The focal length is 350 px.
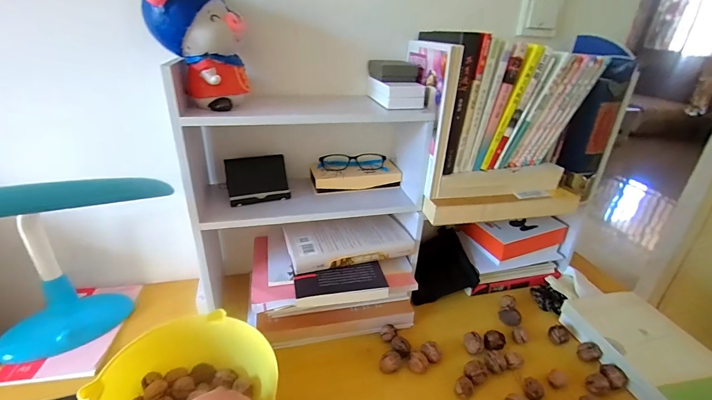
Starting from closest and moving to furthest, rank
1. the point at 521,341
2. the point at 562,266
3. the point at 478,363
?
the point at 478,363
the point at 521,341
the point at 562,266

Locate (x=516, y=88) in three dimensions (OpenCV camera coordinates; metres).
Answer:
(0.259, -0.180, 0.564)

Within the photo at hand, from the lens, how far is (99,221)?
25.97 inches

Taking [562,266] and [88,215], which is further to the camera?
[562,266]

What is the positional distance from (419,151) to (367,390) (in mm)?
399

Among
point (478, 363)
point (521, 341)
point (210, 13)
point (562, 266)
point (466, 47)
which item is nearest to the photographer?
point (210, 13)

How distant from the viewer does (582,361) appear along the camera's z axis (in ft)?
1.991

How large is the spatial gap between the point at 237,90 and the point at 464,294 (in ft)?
1.949

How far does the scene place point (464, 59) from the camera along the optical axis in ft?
1.667

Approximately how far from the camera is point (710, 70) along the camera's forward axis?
1.676m

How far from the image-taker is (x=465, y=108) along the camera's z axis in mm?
549

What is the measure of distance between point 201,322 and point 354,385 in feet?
0.865

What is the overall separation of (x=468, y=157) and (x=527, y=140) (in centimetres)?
12.1

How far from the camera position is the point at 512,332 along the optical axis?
64.2cm

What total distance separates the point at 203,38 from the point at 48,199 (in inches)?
10.76

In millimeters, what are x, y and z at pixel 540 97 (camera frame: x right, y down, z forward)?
(310, -173, 586)

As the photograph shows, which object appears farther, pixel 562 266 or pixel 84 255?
pixel 562 266

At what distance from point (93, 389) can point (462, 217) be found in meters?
0.571

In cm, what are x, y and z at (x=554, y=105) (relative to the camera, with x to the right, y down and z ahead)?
(34.2, -16.3, 60.1)

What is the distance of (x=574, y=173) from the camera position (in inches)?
26.02

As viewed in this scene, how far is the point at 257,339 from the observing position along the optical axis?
0.502 metres

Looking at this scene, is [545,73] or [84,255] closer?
[545,73]

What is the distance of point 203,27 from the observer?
1.453 feet
